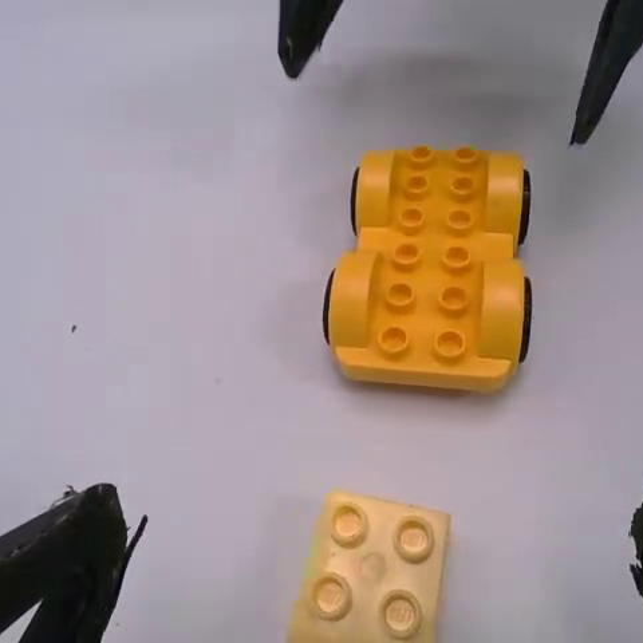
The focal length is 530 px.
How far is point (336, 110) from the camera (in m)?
0.25
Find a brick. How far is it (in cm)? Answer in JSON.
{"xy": [373, 572], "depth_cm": 12.2}
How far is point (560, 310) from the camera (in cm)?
17.9
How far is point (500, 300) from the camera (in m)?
0.15
